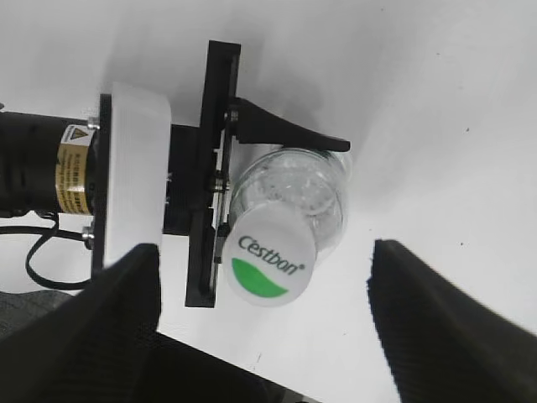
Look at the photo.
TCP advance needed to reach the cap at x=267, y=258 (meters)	0.013
